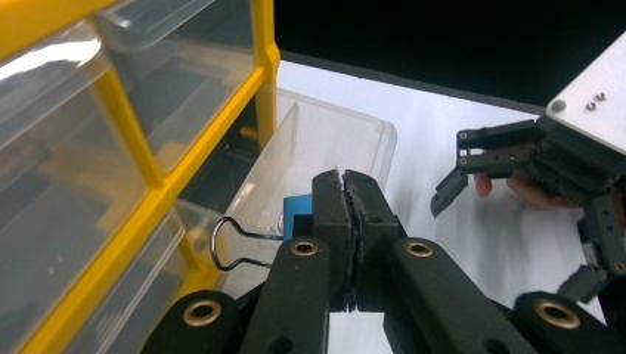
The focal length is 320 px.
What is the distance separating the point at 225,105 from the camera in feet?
0.649

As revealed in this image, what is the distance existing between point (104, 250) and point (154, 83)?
0.072m

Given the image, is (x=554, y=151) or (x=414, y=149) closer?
(x=554, y=151)

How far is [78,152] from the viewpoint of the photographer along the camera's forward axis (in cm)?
11.0

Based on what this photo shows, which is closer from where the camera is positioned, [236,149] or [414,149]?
[236,149]

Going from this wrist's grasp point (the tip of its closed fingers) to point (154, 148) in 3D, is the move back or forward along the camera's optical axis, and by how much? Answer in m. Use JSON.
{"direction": "forward", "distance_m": 0.031}

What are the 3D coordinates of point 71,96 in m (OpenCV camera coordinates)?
(-0.073, -0.024, 0.095)

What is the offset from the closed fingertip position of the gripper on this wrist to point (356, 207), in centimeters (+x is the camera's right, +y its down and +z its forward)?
(0.3, 0.1, -2.4)

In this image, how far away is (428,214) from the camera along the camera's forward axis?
12.02 inches

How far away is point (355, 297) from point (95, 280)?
0.105 meters

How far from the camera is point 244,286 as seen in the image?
25.1cm

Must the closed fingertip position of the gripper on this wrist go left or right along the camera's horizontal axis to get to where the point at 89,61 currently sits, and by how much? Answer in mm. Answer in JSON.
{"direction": "left", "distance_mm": 78}

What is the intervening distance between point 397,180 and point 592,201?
0.156m

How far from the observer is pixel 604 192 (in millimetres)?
207

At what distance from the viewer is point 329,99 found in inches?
15.82

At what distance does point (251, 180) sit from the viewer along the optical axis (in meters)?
0.197

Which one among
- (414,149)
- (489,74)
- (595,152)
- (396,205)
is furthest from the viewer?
(489,74)

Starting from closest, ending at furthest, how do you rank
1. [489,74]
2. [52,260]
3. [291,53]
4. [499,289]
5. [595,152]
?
[52,260] → [595,152] → [499,289] → [489,74] → [291,53]

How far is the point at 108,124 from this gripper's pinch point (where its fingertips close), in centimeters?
9.0

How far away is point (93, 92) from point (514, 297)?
12.25 inches

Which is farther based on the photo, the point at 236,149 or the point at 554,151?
the point at 236,149

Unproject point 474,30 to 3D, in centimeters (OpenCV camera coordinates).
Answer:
(49.8, -45.4, 98.2)

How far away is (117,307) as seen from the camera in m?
0.137

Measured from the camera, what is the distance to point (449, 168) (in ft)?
1.125

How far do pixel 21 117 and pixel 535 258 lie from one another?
1.153ft

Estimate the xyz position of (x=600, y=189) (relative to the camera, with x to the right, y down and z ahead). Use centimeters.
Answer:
(18.5, 0.8, 20.5)

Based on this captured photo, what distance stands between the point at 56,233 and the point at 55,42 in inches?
2.50
